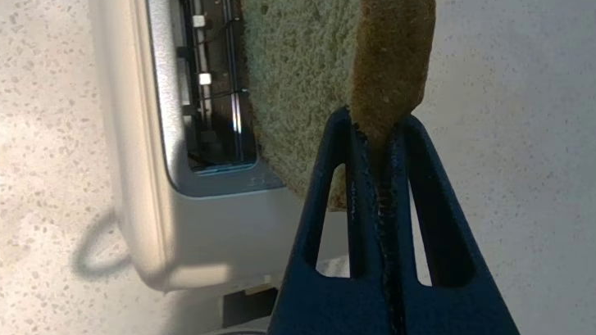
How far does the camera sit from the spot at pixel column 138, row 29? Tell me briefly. It's roughly 0.208 metres from the lens.
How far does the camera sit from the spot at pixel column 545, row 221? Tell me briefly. It's roughly 0.515 metres from the lens.
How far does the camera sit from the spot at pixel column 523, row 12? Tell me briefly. It's roughly 0.480 metres from the lens.
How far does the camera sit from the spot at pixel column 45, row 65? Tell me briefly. It's roughly 0.348 metres from the lens.
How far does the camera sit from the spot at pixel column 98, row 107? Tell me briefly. It's roughly 0.362 metres from the lens.
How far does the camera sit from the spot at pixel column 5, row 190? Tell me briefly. It's roughly 0.348 metres from the lens.
